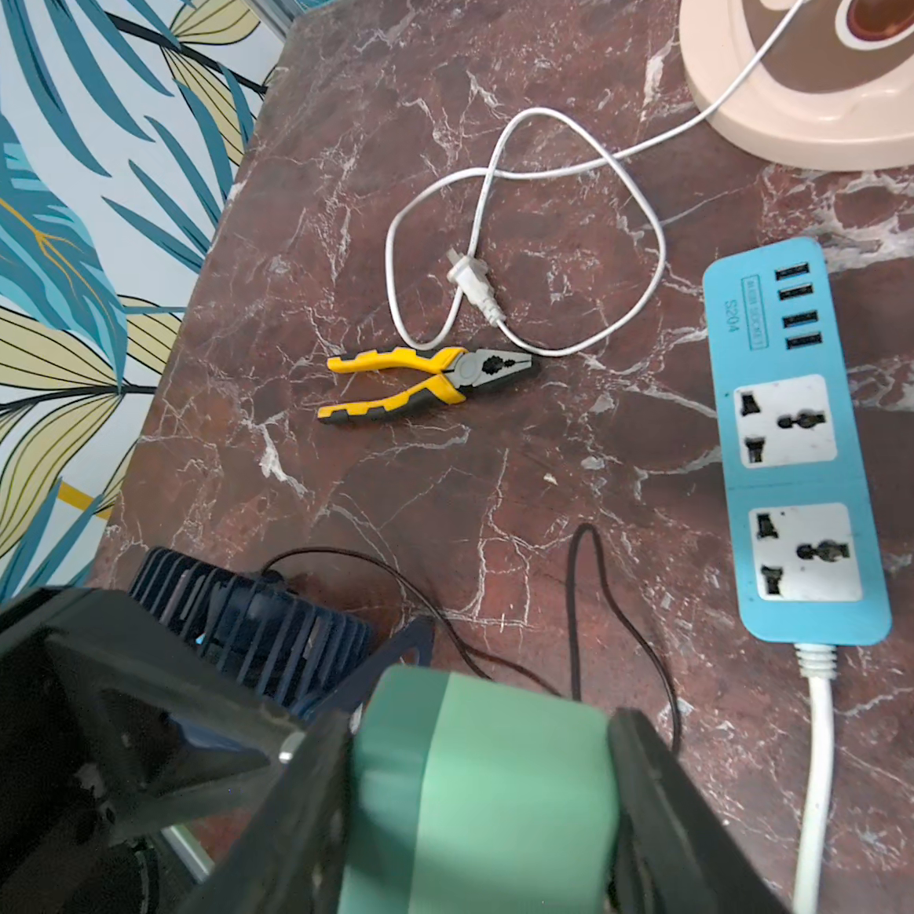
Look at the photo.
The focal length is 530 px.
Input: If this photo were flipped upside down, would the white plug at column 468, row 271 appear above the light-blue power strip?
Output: no
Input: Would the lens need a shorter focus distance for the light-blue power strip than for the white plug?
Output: yes
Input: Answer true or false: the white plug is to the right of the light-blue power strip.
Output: false
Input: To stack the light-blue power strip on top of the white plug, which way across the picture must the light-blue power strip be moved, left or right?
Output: left
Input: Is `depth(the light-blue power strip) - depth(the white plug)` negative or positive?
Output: negative
